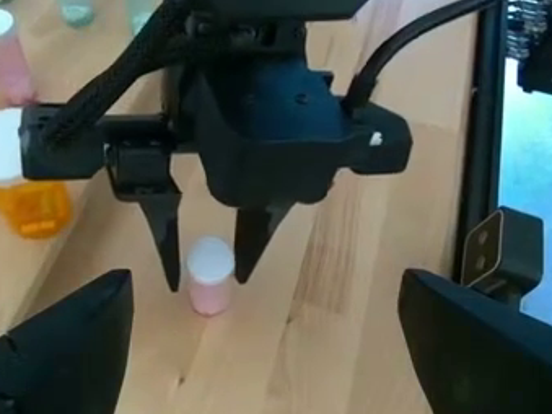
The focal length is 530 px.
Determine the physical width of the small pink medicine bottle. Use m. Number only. 0.023
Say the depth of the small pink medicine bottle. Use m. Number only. 0.281
